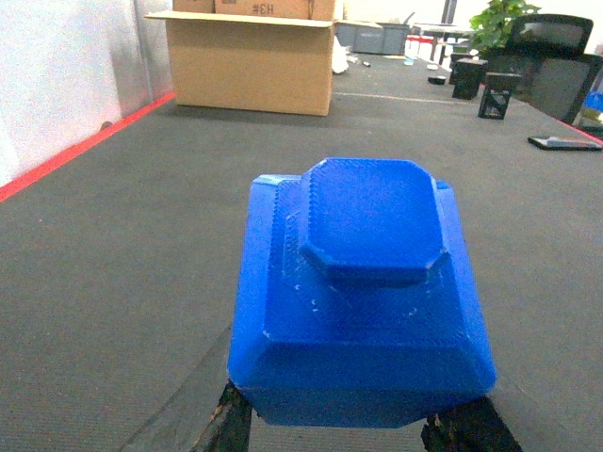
Q: Find the distance between the spot at pixel column 24, row 185 and the camera. Answer in inches.
A: about 25.7 inches
Q: Which of the spot at pixel column 160, row 312 or the spot at pixel column 59, row 217 is the shorter distance from the camera?
A: the spot at pixel column 160, row 312
Q: Camera distance of the spot at pixel column 195, row 399 (inches)?
A: about 2.6 inches
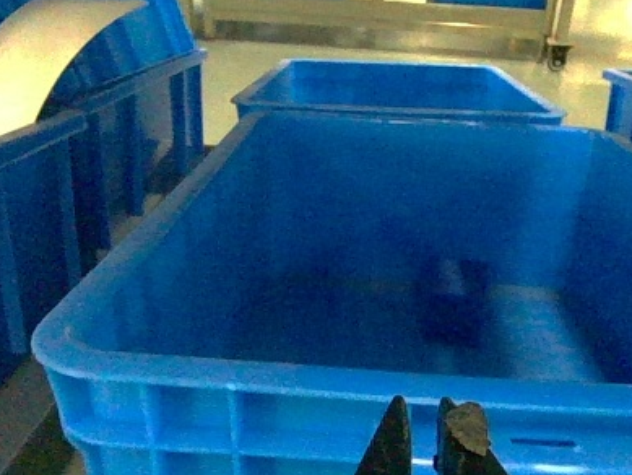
Q: Find the distance between the spot at pixel column 96, row 454 and the camera. Answer in inches.
A: about 8.5 inches
Q: Which of the spot at pixel column 592, row 454 or the spot at pixel column 462, row 417 is the shorter distance from the camera?
A: the spot at pixel column 462, row 417
Q: Camera distance of the spot at pixel column 44, row 109 (inches)?
A: about 22.1 inches
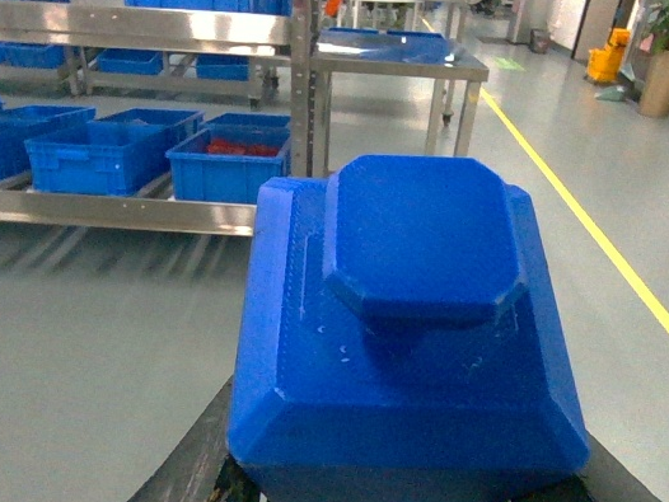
Q: Find the distance between the spot at pixel column 136, row 17 and the camera. Answer in inches.
A: about 52.9 inches
Q: Which of the spot at pixel column 452, row 373 or the spot at pixel column 295, row 117 is the shorter distance from the camera?
A: the spot at pixel column 452, row 373
Q: Camera distance of the spot at pixel column 467, row 346 (inches)?
A: about 2.6 inches
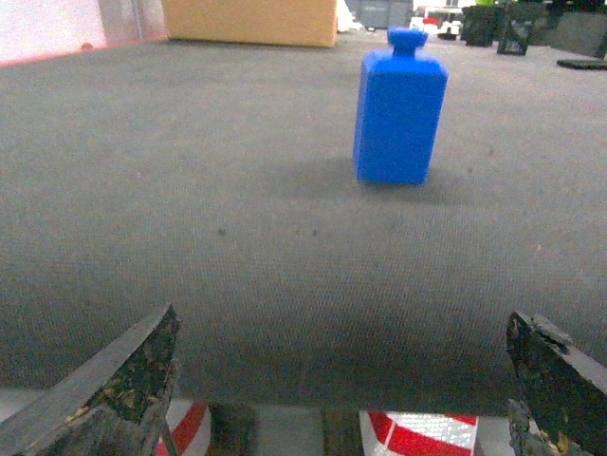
Q: Find the distance between the spot at pixel column 36, row 158 and the camera. Answer in inches.
A: about 10.8 inches
Q: Which of the spot at pixel column 164, row 382 or the spot at pixel column 66, row 223 is the shorter distance from the camera?
A: the spot at pixel column 164, row 382
Q: Camera distance of the spot at pixel column 134, row 384 (inches)?
A: about 3.0 inches
